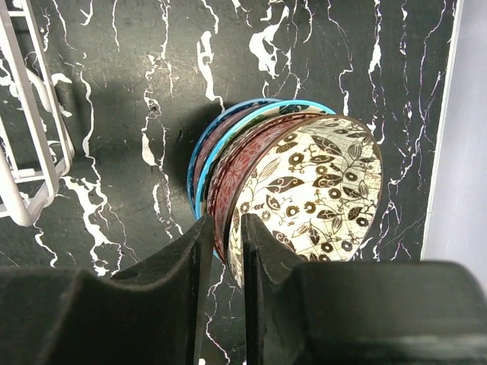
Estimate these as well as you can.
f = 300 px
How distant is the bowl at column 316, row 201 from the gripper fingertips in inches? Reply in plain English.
Close to 3.7 inches.
